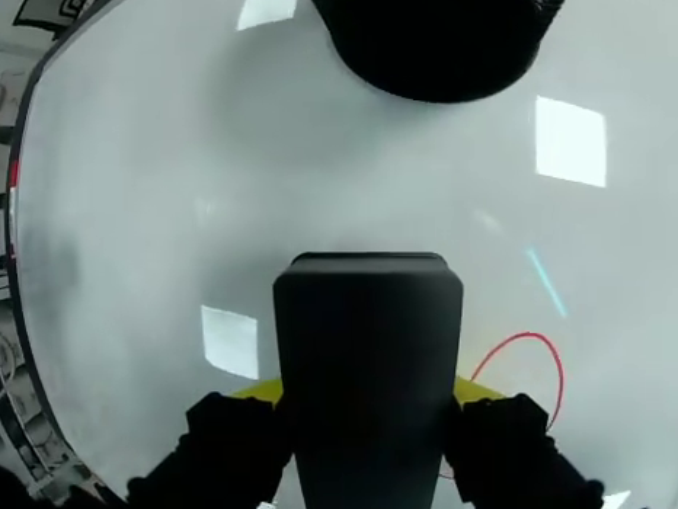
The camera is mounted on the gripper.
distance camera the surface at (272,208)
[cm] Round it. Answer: Looks like 11 centimetres.
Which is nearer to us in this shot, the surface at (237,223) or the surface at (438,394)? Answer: Pretty sure it's the surface at (438,394).
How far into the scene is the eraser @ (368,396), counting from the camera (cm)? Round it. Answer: About 8 centimetres from the camera.
